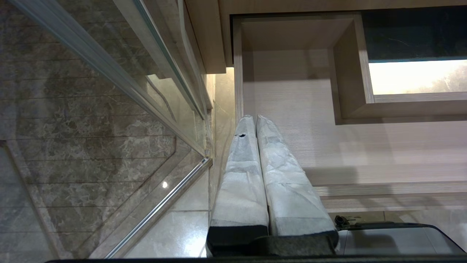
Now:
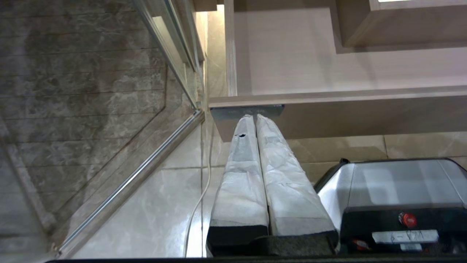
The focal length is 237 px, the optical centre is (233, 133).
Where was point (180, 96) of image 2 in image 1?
[190, 142]
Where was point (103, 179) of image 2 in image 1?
[117, 220]
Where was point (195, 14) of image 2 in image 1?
[205, 75]
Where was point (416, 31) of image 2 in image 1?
[407, 112]
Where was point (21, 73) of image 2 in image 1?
[41, 116]
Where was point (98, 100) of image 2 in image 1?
[112, 143]
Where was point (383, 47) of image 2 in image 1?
[378, 120]
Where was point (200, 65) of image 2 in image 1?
[208, 112]
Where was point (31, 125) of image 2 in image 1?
[50, 166]
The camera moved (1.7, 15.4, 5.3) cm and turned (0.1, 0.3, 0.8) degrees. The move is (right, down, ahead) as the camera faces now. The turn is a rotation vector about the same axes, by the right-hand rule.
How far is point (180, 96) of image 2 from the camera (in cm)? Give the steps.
In image 1: (190, 142)
Lens distortion: small
Without the rotation = (190, 142) rotated by (-0.1, -0.3, -0.8) degrees = (189, 143)
Disparity in y = 143 − 96 = 47 px
Pixels from centre = 143 − 133 = 10 px
Depth = (focal length × move down − pixels from centre × move ahead) ÷ disparity = (237 × 15.4 − 10 × 5.3) ÷ 47 = (3649.8 − 53) ÷ 47 = 3596.8 ÷ 47 = 76.5 cm
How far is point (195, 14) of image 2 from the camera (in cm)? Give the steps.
In image 1: (205, 75)
Lens distortion: small
Without the rotation = (205, 75) rotated by (-0.1, -0.3, -0.8) degrees = (203, 76)
Disparity in y = 76 − 14 = 62 px
Pixels from centre = 76 − 133 = -57 px
Depth = (focal length × move down − pixels from centre × move ahead) ÷ disparity = (237 × 15.4 − (-57) × 5.3) ÷ 62 = (3649.8 − (-302.1)) ÷ 62 = 3951.9 ÷ 62 = 63.7 cm
